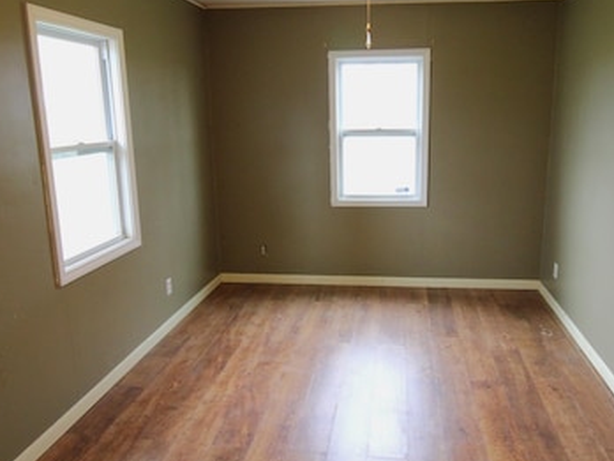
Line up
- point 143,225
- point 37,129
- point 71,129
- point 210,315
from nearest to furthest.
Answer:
1. point 37,129
2. point 71,129
3. point 143,225
4. point 210,315

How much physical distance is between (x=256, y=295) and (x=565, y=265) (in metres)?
2.59

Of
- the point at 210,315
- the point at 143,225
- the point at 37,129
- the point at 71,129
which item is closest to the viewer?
the point at 37,129

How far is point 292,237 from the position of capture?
16.9ft

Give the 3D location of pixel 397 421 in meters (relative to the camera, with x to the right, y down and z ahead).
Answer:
(0.49, 1.01, 2.89)

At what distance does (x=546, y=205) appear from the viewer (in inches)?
185

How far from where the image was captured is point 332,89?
484cm

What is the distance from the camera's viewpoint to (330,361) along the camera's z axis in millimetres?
3615

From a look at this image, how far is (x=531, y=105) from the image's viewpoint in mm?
4584

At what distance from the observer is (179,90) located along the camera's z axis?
441 cm

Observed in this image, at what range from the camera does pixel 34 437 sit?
2.67m

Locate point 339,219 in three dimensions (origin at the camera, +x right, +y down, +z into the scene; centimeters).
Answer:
(31, -9, 506)

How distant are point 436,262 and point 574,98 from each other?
1.80 metres

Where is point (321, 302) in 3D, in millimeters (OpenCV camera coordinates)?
(138, 621, 4710)

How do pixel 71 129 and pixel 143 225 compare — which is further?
pixel 143 225

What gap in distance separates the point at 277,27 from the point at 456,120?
5.69ft

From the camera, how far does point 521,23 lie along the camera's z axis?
4.48 meters

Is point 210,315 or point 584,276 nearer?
point 584,276

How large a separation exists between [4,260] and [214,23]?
3.14 metres

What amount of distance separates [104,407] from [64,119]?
160 centimetres

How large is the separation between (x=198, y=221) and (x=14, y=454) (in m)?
2.56

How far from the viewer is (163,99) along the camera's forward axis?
412 cm

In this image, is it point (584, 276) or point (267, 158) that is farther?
point (267, 158)
